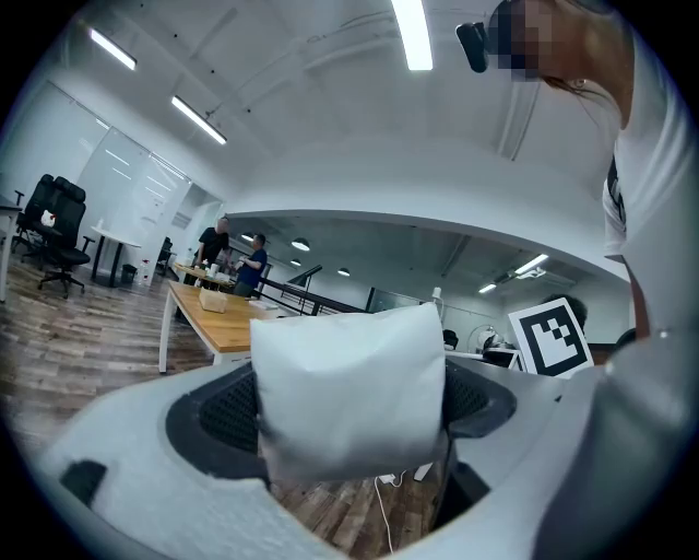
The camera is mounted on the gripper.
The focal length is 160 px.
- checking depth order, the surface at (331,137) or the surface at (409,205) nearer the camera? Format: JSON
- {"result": "surface at (409,205)"}
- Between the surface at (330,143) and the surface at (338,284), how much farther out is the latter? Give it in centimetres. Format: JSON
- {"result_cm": 539}
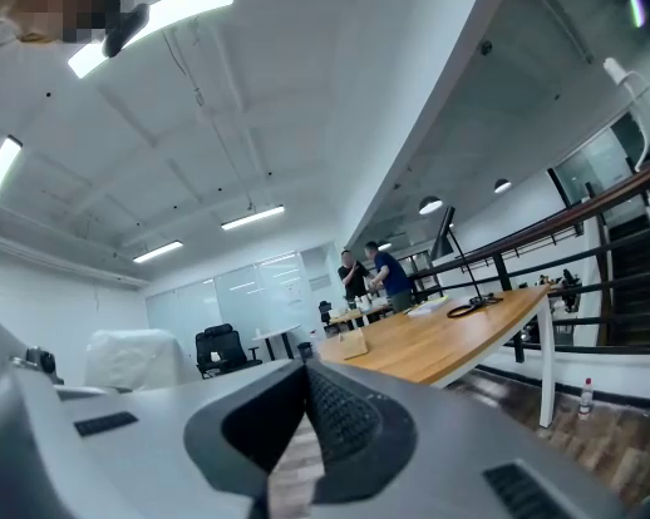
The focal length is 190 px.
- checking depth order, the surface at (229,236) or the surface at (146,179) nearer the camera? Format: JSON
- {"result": "surface at (146,179)"}
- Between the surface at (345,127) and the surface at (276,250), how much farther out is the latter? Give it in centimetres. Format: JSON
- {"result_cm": 190}
